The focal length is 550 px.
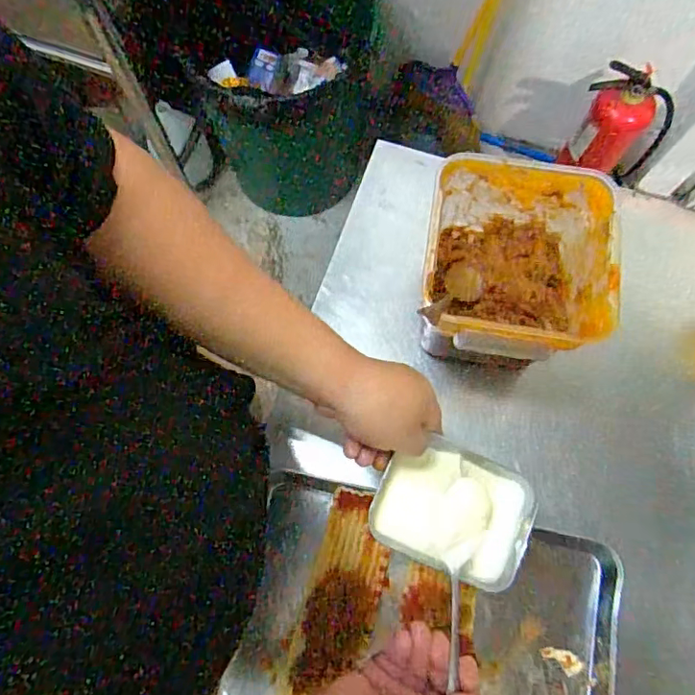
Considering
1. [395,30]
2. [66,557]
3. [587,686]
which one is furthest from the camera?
[395,30]

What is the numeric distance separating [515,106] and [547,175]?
99.3 cm

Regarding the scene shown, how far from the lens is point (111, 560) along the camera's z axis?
0.39 metres

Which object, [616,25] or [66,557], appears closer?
[66,557]

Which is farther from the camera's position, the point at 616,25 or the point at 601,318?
the point at 616,25

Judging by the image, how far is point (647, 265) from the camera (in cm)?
104.6

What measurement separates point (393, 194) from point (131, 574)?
541mm

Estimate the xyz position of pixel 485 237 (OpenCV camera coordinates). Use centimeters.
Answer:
(15.8, -12.6, 62.7)

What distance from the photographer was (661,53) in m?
1.18

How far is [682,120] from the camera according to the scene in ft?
4.02

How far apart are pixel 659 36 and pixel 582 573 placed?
114.2 centimetres

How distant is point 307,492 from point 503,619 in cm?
24.4

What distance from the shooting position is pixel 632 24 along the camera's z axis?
3.844 ft

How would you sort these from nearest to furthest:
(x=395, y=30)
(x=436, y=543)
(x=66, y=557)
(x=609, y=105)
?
1. (x=66, y=557)
2. (x=436, y=543)
3. (x=609, y=105)
4. (x=395, y=30)

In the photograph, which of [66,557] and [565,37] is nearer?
[66,557]

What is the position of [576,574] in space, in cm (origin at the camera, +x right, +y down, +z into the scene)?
(24.4, 24.2, 58.5)

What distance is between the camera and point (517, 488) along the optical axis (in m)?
0.50

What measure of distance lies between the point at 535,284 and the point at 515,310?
0.03 meters

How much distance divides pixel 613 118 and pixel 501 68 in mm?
342

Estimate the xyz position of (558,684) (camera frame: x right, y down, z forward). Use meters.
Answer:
(0.218, 0.348, 0.566)

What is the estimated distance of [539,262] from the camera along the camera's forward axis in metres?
0.57

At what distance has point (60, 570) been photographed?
1.229 ft

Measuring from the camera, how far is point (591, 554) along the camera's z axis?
1.932ft
